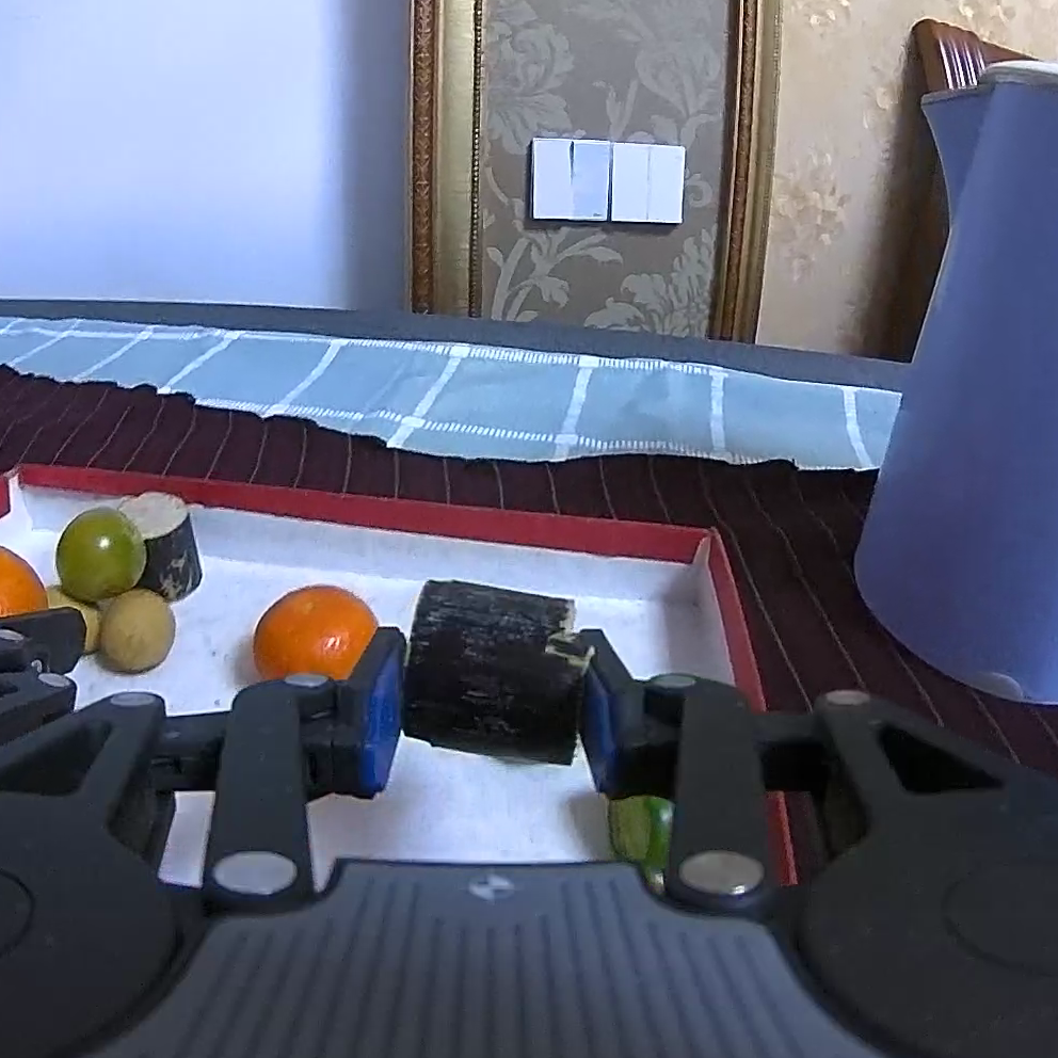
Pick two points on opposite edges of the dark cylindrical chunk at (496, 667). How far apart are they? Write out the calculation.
Physical size ≈ 2.8 cm
Edges: (483, 753), (508, 590)
Apparent size = √((508 − 483)² + (753 − 590)²) = 165 px
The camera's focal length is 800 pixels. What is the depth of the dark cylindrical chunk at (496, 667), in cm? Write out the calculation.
Distance = focal length × physical size / apparent size = 800 × 2.8 / 165 = 13.6 cm
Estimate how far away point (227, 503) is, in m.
0.321
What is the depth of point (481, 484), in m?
0.393
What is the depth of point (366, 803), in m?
0.216
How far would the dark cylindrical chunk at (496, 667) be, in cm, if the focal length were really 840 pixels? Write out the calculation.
Distance = focal length × physical size / apparent size = 840 × 2.8 / 165 = 14.3 cm
